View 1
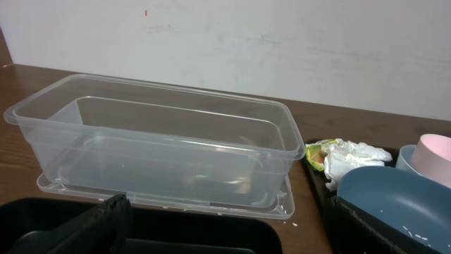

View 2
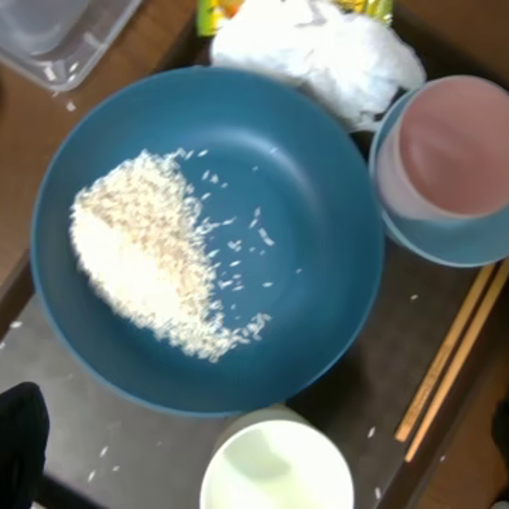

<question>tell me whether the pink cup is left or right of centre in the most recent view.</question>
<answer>right</answer>
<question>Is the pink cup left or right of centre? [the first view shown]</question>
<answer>right</answer>
